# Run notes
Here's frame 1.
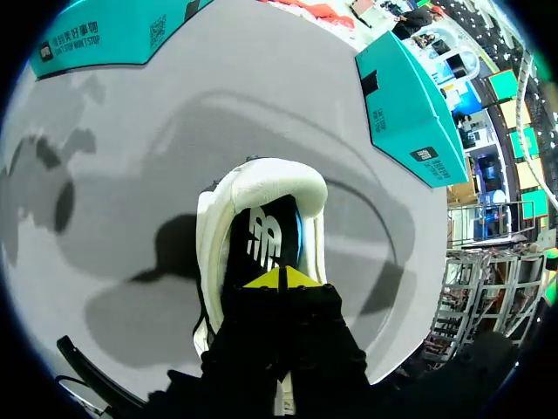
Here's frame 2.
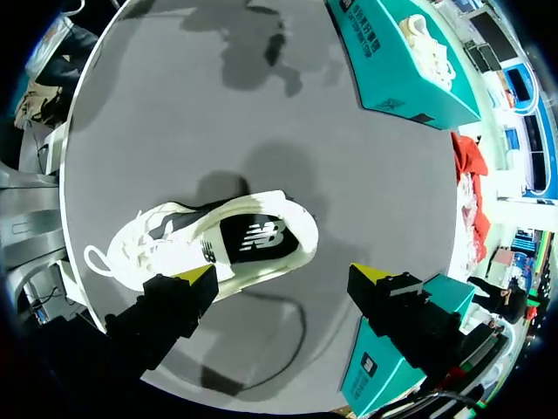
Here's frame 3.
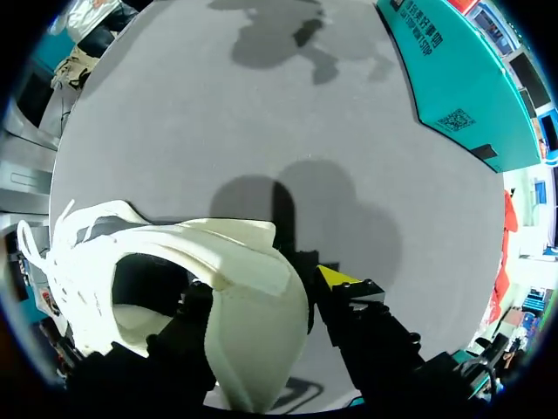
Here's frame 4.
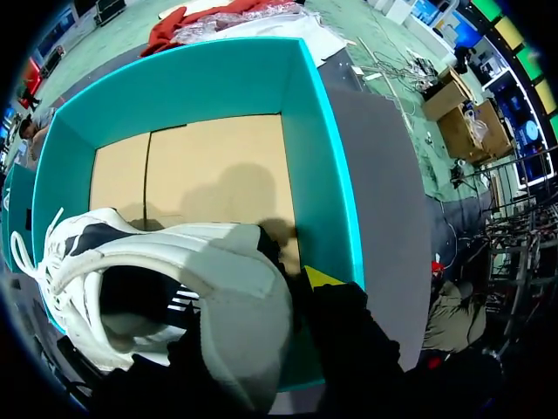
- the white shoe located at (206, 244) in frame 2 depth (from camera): 14.9 cm
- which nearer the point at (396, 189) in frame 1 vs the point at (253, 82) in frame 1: the point at (253, 82) in frame 1
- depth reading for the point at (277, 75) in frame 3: 16.2 cm
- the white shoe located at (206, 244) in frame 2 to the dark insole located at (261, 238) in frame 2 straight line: 8.1 cm
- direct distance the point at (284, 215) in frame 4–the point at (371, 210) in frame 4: 13.7 cm
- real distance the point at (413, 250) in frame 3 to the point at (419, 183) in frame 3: 7.3 cm
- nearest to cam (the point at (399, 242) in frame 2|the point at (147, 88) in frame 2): the point at (147, 88) in frame 2
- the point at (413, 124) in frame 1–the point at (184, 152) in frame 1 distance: 33.0 cm
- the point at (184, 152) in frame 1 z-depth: 17.0 cm
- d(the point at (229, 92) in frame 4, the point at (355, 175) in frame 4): 21.7 cm
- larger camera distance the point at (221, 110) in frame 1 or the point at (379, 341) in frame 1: the point at (379, 341) in frame 1
